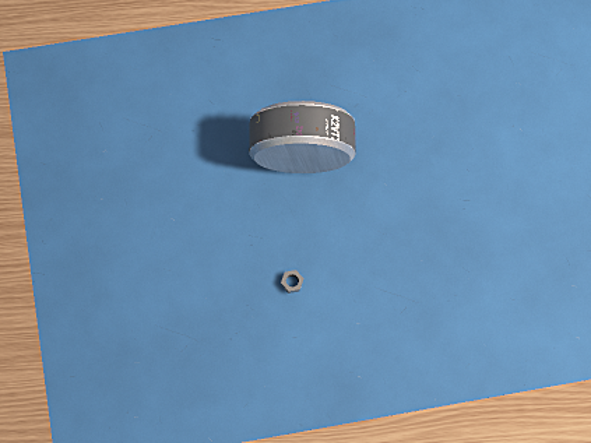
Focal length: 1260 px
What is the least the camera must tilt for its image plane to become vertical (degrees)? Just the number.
74
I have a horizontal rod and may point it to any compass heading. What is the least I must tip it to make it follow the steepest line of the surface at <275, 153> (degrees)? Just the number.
90
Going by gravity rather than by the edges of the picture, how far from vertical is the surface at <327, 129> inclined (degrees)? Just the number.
66
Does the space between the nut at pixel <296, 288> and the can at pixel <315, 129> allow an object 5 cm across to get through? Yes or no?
yes
